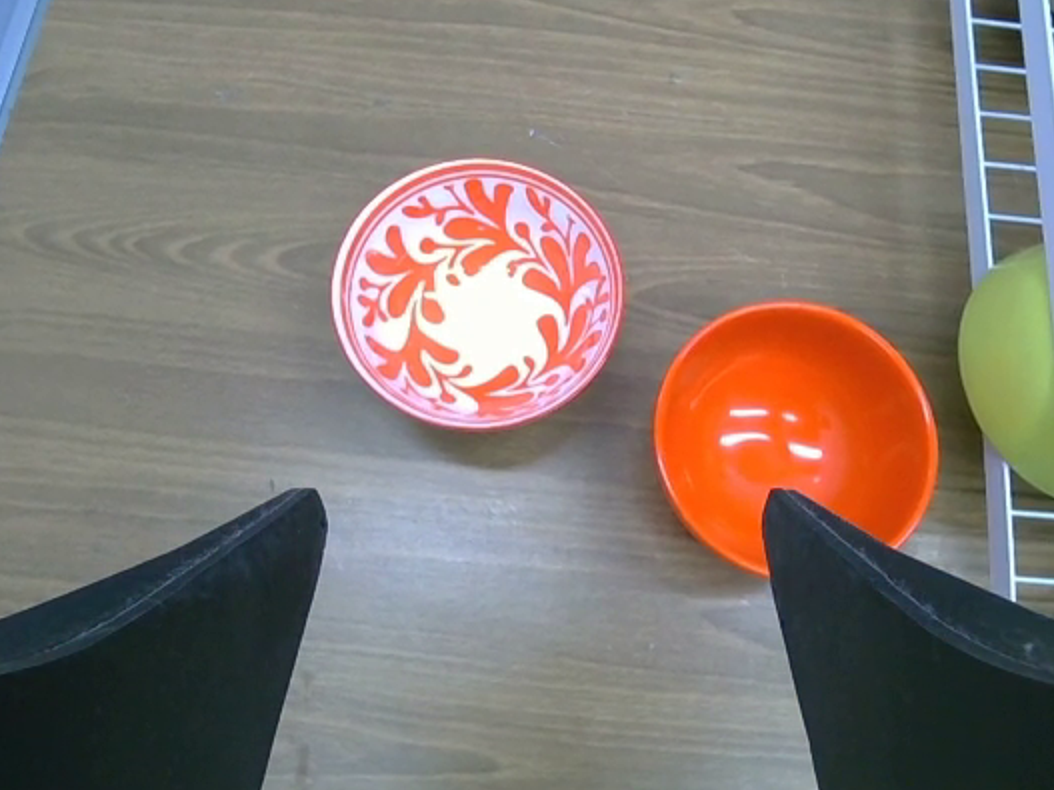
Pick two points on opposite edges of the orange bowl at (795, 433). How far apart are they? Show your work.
Actual size ≈ 11.1 cm
Edge pixels: (656, 464), (929, 402)
Size in the image = √((929 − 656)² + (464 − 402)²) = 280 px
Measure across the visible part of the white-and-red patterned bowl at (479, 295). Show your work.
Actual size ≈ 11.4 cm
Edge pixels: (331, 296), (623, 296)
Size in the image = 623 − 331 = 292 px
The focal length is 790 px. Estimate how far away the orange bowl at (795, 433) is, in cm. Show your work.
Distance = focal length × actual size / size in the image = 790 × 11.1 / 280 = 31.3 cm
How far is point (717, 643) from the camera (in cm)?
33.5
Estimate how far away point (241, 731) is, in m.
0.114
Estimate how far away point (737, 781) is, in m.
0.321
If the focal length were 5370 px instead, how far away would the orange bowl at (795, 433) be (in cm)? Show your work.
Distance = focal length × actual size / size in the image = 5370 × 11.1 / 280 = 212.9 cm
